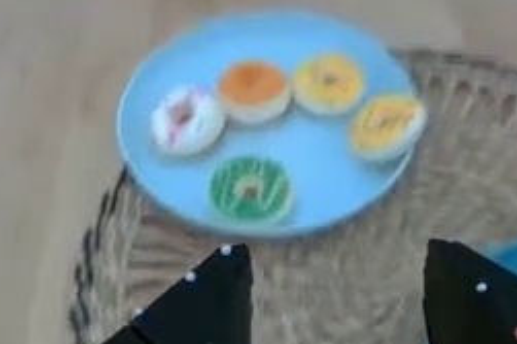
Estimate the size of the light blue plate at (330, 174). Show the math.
Real span ≈ 18.5 cm
Opposite edges: (116, 123), (425, 123)
Apparent span = 425 - 116 = 309 px
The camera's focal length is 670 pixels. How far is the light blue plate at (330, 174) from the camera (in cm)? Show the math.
Depth = focal length × real span / apparent span = 670 × 18.5 / 309 = 40.1 cm
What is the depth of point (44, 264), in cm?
37.4
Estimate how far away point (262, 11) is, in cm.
47.3
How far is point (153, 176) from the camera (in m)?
0.39
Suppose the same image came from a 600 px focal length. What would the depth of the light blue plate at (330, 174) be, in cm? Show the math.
Depth = focal length × real span / apparent span = 600 × 18.5 / 309 = 35.9 cm
